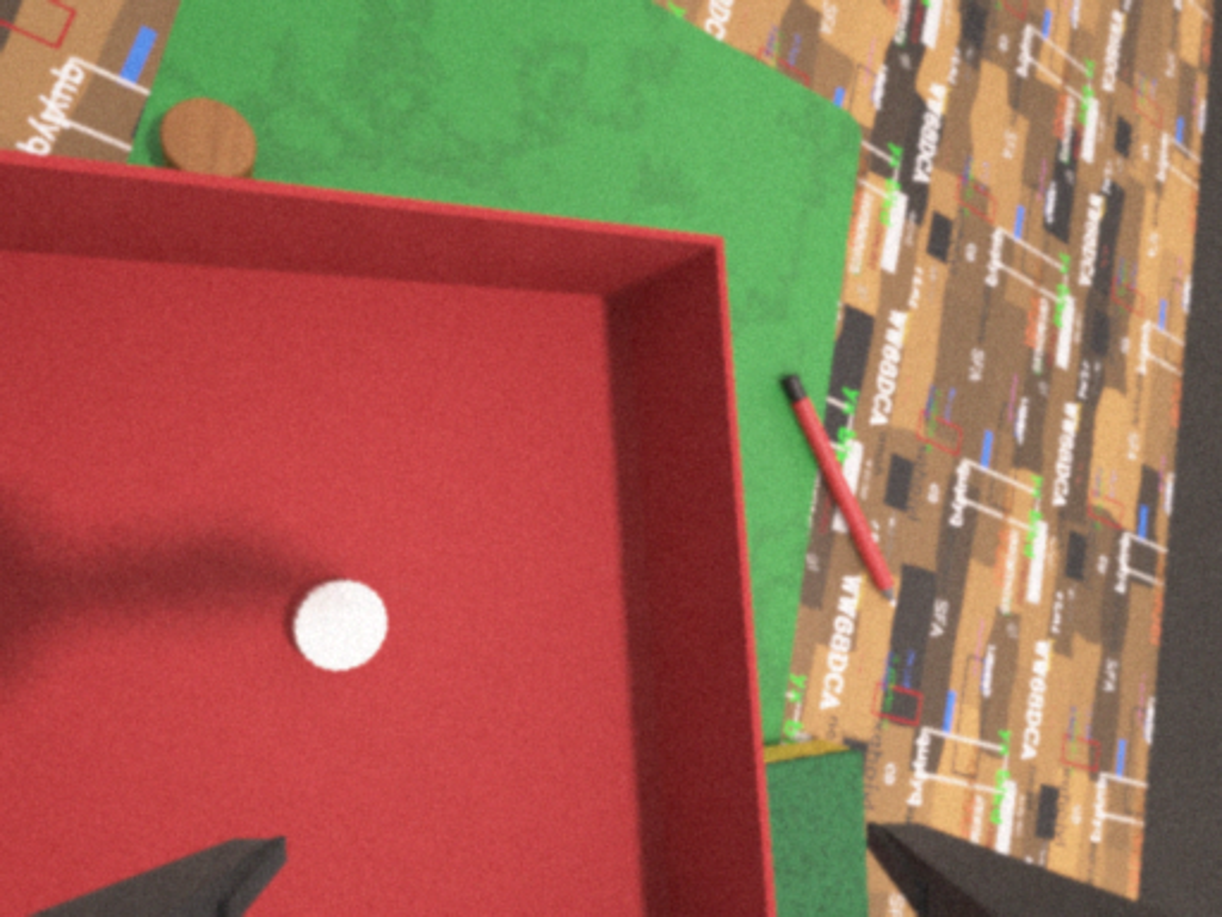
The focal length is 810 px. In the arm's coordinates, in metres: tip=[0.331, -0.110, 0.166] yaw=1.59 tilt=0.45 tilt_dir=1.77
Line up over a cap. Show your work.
Cap: at (340, 624)
Where the gripper would land: (363, 672)
Gap right in the picture ≈ -0.012 m
Gap up in the picture ≈ 0.020 m
Picture right, in the arm's axes = (cos(yaw), sin(yaw)) = (cos(1.59), sin(1.59)) = (-0.019, 1.000)
Picture up, in the arm's axes = (-sin(yaw), cos(yaw)) = (-1.000, -0.019)
Move = gap right × picture right + gap up × picture up = -0.012 × (-0.019, 1.000) + 0.020 × (-1.000, -0.019) = (-0.020, -0.012) m
Target = tip + move = (0.331, -0.110) + (-0.020, -0.012) = (0.311, -0.122) m
Distance to move = √((-0.020)² + (-0.012)²) = 0.023 m
Lined up before the move (within 0.02 m)? 0.023 ≥ 0.02, so no
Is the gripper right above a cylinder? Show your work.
Cylinder: at (208, 139)
Where the gripper would land: (363, 672)
Gap right in the picture ≈ -0.059 m
Gap up in the picture ≈ 0.194 m
Picture right, in the arm's axes = (cos(yaw), sin(yaw)) = (cos(1.59), sin(1.59)) = (-0.019, 1.000)
Picture up, in the arm's axes = (-sin(yaw), cos(yaw)) = (-1.000, -0.019)
Move = gap right × picture right + gap up × picture up = -0.059 × (-0.019, 1.000) + 0.194 × (-1.000, -0.019) = (-0.193, -0.063) m
Target = tip + move = (0.331, -0.110) + (-0.193, -0.063) = (0.138, -0.173) m
Distance to move = √((-0.193)² + (-0.063)²) = 0.203 m
Lined up (within 0.02 m)? 0.203 ≥ 0.02, so no
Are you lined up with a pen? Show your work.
Pen: at (838, 485)
Where the gripper would land: (363, 672)
Gap right in the picture ≈ 0.236 m
Gap up in the picture ≈ 0.074 m
Picture right, in the arm's axes = (cos(yaw), sin(yaw)) = (cos(1.59), sin(1.59)) = (-0.019, 1.000)
Picture up, in the arm's axes = (-sin(yaw), cos(yaw)) = (-1.000, -0.019)
Move = gap right × picture right + gap up × picture up = 0.236 × (-0.019, 1.000) + 0.074 × (-1.000, -0.019) = (-0.078, 0.235) m
Target = tip + move = (0.331, -0.110) + (-0.078, 0.235) = (0.253, 0.125) m
Distance to move = √((-0.078)² + 0.235²) = 0.248 m
Lined up (within 0.02 m)? 0.248 ≥ 0.02, so no
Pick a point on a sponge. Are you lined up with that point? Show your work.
Sponge: at (817, 829)
Where the gripper would land: (363, 672)
Gap right in the picture ≈ 0.196 m
Gap up in the picture ≈ -0.084 m
Picture right, in the arm's axes = (cos(yaw), sin(yaw)) = (cos(1.59), sin(1.59)) = (-0.019, 1.000)
Picture up, in the arm's axes = (-sin(yaw), cos(yaw)) = (-1.000, -0.019)
Move = gap right × picture right + gap up × picture up = 0.196 × (-0.019, 1.000) + (-0.084) × (-1.000, -0.019) = (0.080, 0.198) m
Target = tip + move = (0.331, -0.110) + (0.080, 0.198) = (0.411, 0.088) m
Distance to move = √(0.080² + 0.198²) = 0.214 m
Lined up (within 0.02 m)? 0.214 ≥ 0.02, so no
